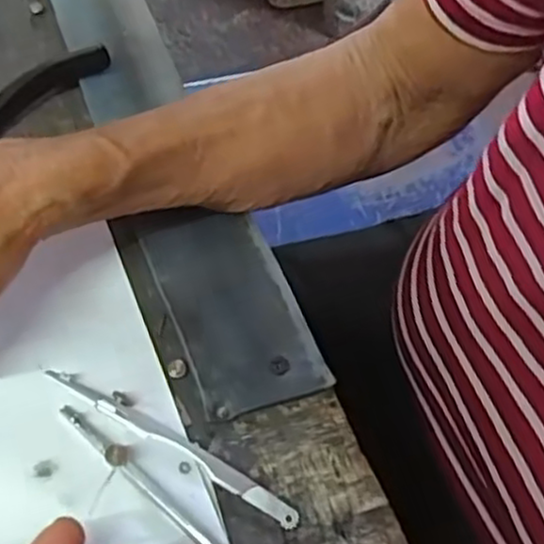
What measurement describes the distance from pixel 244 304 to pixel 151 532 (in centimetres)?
9.3

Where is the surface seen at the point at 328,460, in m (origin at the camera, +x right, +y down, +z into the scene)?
(0.018, 0.067, 0.267)

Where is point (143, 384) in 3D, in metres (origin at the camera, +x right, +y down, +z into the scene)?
(-0.050, 0.042, 0.270)

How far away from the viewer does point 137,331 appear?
283mm

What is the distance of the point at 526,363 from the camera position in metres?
0.26

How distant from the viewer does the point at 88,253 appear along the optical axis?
298mm

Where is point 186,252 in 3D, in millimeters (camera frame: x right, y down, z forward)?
(-38, -9, 304)

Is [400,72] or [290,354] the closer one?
[290,354]

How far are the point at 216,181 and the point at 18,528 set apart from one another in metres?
0.15

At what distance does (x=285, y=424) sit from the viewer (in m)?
0.27

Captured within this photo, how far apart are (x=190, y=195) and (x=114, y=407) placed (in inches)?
3.52

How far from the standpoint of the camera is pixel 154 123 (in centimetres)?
27.4

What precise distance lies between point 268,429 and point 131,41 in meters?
0.22

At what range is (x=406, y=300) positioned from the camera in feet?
1.05

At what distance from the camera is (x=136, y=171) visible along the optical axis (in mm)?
259

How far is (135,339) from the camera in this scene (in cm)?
28.0

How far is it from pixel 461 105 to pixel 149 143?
0.472 ft

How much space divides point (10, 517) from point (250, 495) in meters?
0.08

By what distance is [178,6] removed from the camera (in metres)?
1.57
